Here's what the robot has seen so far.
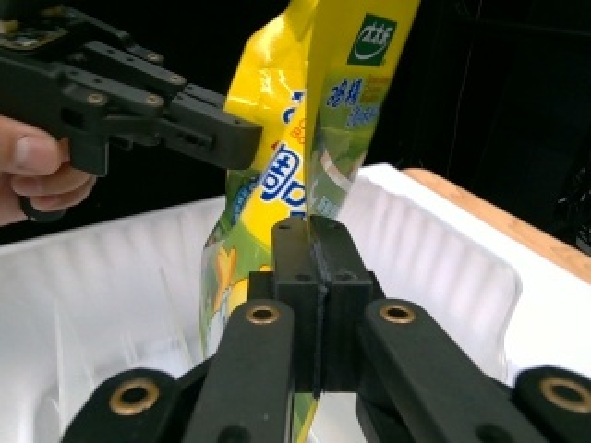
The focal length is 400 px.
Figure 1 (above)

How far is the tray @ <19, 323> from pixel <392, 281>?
Approx. 0.213 m.
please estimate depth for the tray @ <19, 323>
Approx. 0.199 m.
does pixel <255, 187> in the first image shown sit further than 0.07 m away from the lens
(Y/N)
Y.
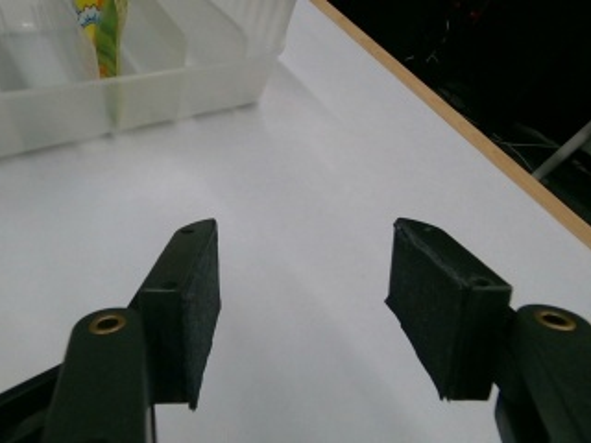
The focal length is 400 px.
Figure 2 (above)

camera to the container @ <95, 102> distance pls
Approx. 0.221 m.
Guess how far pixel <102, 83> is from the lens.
Approx. 0.212 m.
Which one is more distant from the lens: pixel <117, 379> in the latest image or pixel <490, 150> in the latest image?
Pixel <490, 150> in the latest image.
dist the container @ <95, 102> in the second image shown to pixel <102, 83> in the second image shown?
Approx. 0.015 m.
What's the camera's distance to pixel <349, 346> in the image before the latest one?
Approx. 0.082 m.
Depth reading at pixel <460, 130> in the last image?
Approx. 0.436 m.
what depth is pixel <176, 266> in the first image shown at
Approx. 0.234 m.
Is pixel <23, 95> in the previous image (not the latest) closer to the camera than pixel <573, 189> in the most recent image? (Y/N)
Y.
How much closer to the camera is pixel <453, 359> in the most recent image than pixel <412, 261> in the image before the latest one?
0.166 m.
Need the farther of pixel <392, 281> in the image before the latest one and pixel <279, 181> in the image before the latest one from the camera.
Pixel <392, 281> in the image before the latest one.
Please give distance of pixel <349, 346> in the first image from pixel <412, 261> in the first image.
Approx. 0.170 m.
